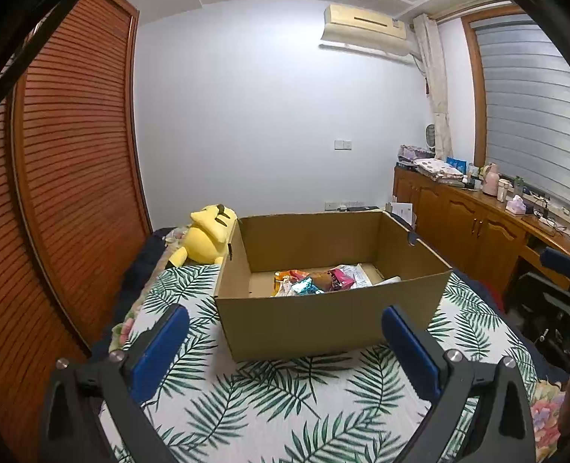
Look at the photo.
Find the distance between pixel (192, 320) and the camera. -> about 0.351 m
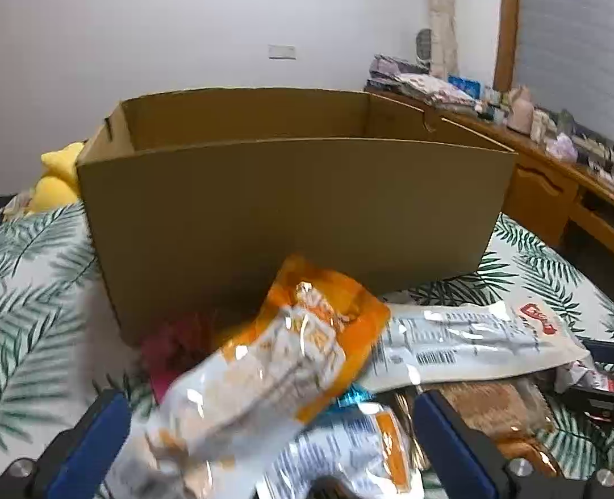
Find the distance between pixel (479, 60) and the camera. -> about 1.710 m
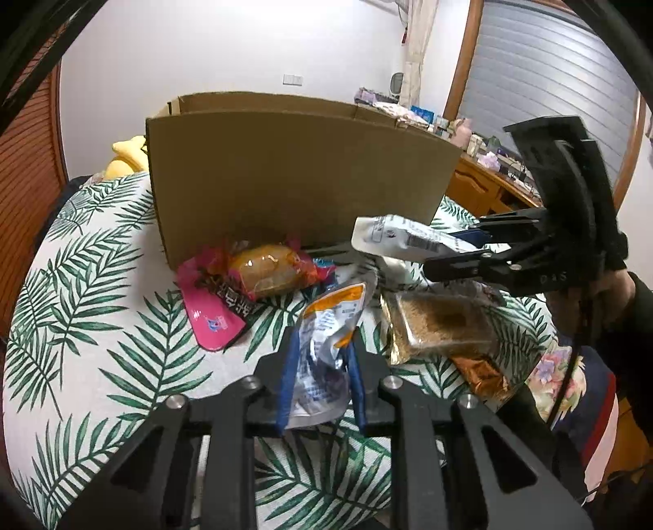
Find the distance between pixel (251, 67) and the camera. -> about 1.365 m
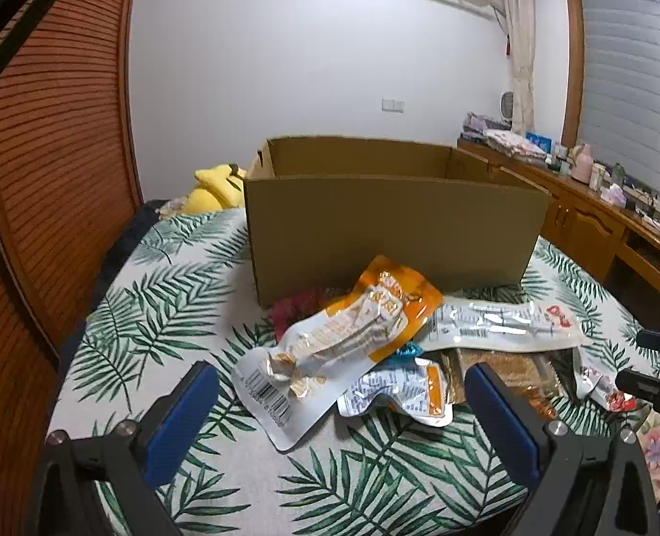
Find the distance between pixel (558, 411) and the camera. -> about 0.162 m
